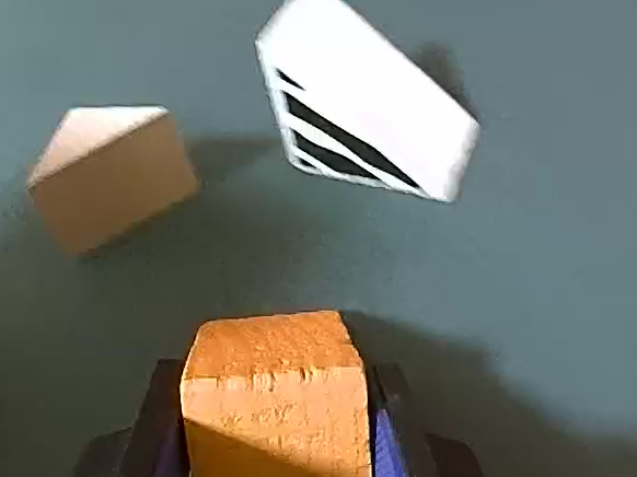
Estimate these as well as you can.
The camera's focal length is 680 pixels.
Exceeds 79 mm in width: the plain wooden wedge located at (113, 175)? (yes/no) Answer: No
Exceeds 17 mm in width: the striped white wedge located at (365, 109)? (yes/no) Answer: Yes
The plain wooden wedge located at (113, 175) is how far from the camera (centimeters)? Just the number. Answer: 16.1
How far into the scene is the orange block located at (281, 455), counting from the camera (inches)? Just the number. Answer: 4.0
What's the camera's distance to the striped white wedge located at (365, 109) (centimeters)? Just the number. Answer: 15.7
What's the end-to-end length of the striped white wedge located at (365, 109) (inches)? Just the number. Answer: 2.4
